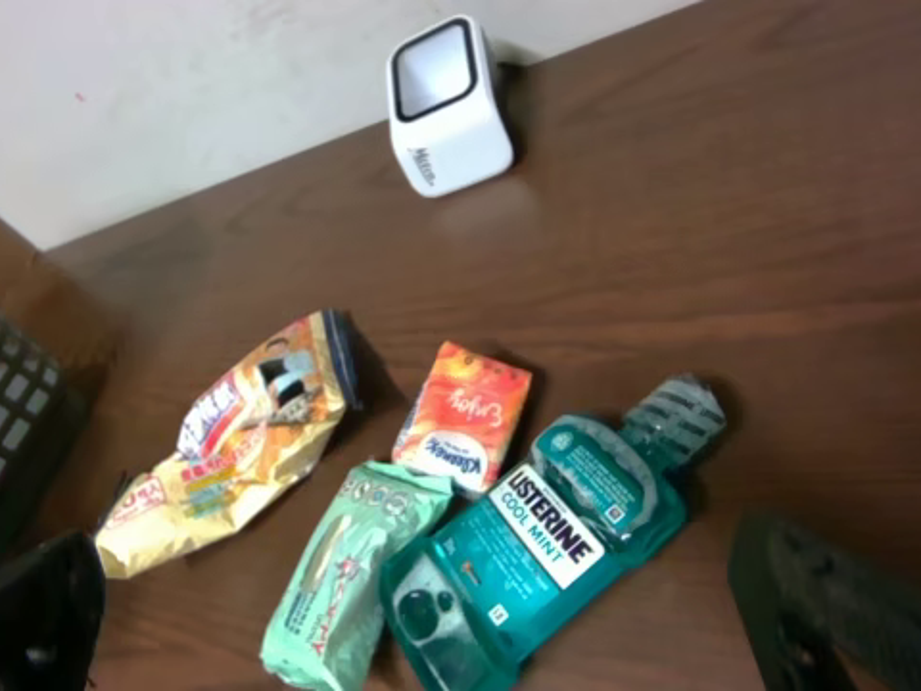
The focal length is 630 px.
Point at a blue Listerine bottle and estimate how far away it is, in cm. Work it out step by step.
Position in the image: (492, 582)
Endpoints: (407, 657), (715, 400)
Size in pixels = sqrt((715 - 407)**2 + (657 - 400)**2) = 401 px
Physical size ~ 16.8 cm
Depth = focal length * physical size / size in pixels = 630 * 16.8 / 401 = 26.4 cm
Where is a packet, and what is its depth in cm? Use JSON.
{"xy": [390, 505], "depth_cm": 30.5}
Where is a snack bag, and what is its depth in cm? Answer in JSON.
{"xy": [261, 421], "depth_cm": 38.6}
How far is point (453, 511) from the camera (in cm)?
31.9
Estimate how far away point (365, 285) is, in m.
0.49
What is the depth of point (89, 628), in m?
0.09
